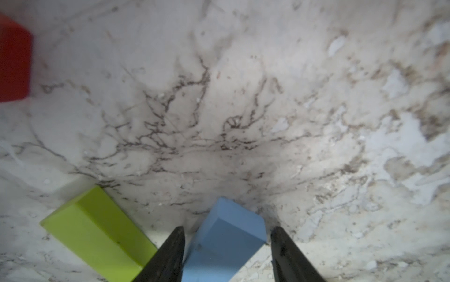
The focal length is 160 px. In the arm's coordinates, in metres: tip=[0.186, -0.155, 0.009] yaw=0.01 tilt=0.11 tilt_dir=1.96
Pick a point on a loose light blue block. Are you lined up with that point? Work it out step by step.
Loose light blue block: at (226, 234)
Where the gripper would land: (227, 233)
Offset right in the image ≈ 0.000 m
Offset up in the image ≈ 0.014 m
Image right, in the arm's axes = (cos(yaw), sin(yaw)) = (cos(0.01), sin(0.01)) = (1.000, 0.010)
Image up, in the arm's axes = (-sin(yaw), cos(yaw)) = (-0.010, 1.000)
Move = offset right * image right + offset up * image up = 0.000 * (1.000, 0.010) + 0.014 * (-0.010, 1.000) = (0.000, 0.014) m
Goal = tip + move = (0.186, -0.155) + (0.000, 0.014) = (0.186, -0.141) m
Distance to move = sqrt(0.000^2 + 0.014^2) = 0.014 m
Lined up (within 0.02 m)? 0.014 < 0.02, so yes
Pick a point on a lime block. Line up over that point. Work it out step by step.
Lime block: at (97, 232)
Where the gripper would land: (227, 233)
Offset right in the image ≈ -0.069 m
Offset up in the image ≈ 0.010 m
Image right, in the arm's axes = (cos(yaw), sin(yaw)) = (cos(0.01), sin(0.01)) = (1.000, 0.010)
Image up, in the arm's axes = (-sin(yaw), cos(yaw)) = (-0.010, 1.000)
Move = offset right * image right + offset up * image up = -0.069 * (1.000, 0.010) + 0.010 * (-0.010, 1.000) = (-0.069, 0.009) m
Goal = tip + move = (0.186, -0.155) + (-0.069, 0.009) = (0.117, -0.146) m
Distance to move = sqrt((-0.069)^2 + 0.009^2) = 0.070 m
Already lined up (within 0.02 m)? 0.070 >= 0.02, so no
